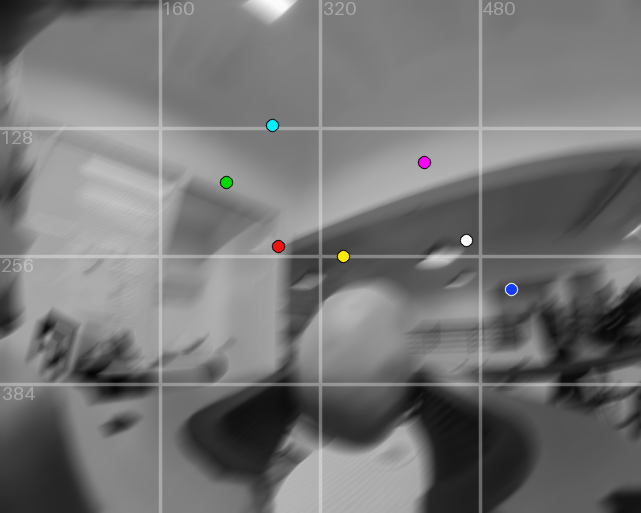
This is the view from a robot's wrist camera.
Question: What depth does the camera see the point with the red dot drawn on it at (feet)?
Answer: 6.5 ft

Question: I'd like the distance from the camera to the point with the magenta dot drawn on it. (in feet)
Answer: 4.0 ft

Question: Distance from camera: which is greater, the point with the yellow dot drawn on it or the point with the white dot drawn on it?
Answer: the point with the yellow dot drawn on it

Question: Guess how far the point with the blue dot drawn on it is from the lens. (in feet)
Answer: 14.3 ft

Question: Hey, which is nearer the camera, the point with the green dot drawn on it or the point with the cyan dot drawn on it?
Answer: the point with the green dot drawn on it

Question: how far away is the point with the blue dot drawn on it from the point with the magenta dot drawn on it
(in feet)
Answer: 20.8 ft

